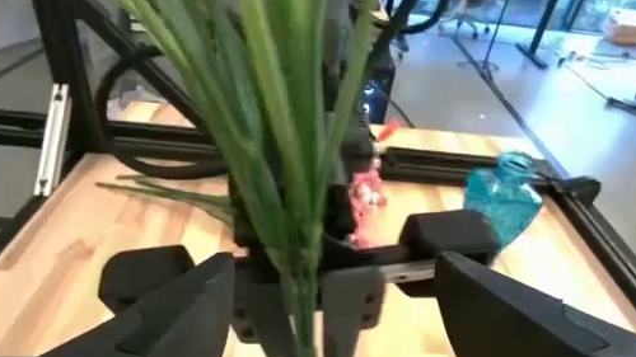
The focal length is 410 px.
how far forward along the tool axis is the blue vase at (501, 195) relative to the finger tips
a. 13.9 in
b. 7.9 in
a
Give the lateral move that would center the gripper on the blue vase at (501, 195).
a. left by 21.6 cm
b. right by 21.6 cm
b
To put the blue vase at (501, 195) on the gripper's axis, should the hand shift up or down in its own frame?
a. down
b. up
a
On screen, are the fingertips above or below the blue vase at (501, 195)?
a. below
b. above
a
